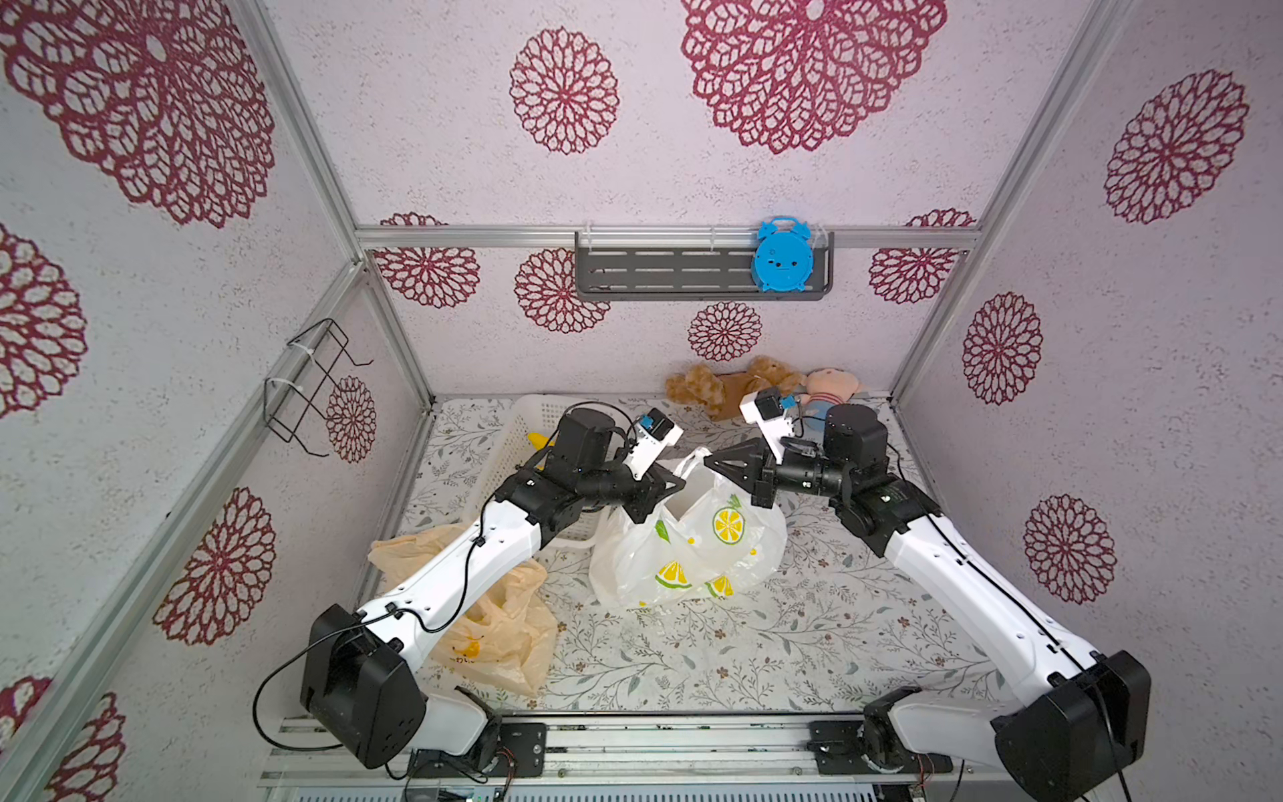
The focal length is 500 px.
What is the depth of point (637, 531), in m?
0.75
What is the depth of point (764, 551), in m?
0.85
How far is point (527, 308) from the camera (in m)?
1.09
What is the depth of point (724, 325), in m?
1.14
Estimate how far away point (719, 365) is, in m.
1.23
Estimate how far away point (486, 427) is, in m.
1.18
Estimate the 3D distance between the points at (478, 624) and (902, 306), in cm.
105.9
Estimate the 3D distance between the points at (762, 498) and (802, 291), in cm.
47.8
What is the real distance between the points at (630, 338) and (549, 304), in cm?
19.9
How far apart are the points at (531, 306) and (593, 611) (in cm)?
65.0
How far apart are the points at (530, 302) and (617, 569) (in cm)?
61.9
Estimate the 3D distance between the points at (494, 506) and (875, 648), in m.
0.71
